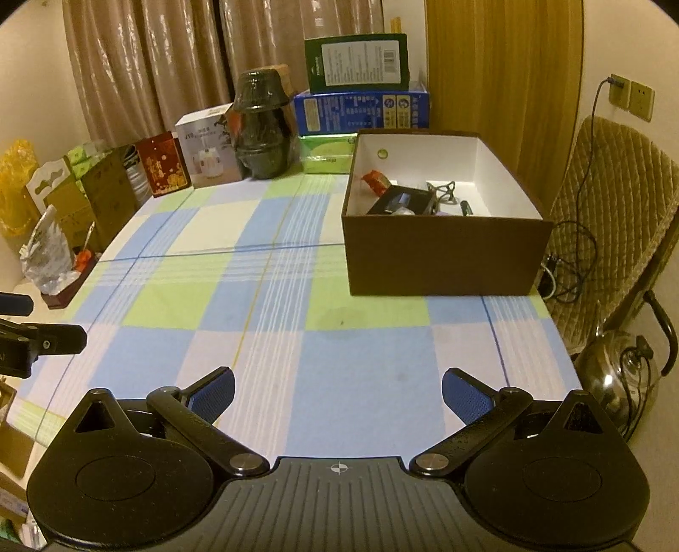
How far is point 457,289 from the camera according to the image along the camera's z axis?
37.6 centimetres

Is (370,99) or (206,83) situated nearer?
(370,99)

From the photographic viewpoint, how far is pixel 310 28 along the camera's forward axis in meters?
1.136

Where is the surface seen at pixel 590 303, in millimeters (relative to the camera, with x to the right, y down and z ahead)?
(674, 23, 651)

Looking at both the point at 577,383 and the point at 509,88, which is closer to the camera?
the point at 577,383

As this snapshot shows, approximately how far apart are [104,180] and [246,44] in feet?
3.135

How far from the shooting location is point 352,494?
4.9 cm

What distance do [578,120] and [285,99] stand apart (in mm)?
867

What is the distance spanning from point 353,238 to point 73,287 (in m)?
1.124

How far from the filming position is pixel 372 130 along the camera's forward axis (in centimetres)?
55.4

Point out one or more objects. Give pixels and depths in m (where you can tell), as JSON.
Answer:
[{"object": "dark wire clip", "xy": [441, 189]}, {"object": "quilted chair", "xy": [615, 204]}, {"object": "kettle", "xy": [620, 378]}, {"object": "pen", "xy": [466, 208]}, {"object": "black case", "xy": [419, 199], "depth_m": 0.477}, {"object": "red packet", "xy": [376, 181], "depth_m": 0.557}]

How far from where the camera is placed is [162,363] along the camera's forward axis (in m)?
0.345

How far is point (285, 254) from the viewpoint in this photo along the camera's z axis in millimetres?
484

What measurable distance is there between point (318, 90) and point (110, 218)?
3.761ft

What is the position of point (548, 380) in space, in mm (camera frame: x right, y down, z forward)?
(227, 93, 279)

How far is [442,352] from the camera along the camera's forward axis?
1.076ft

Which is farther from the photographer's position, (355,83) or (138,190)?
(138,190)

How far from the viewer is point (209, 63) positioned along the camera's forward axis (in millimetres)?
1214
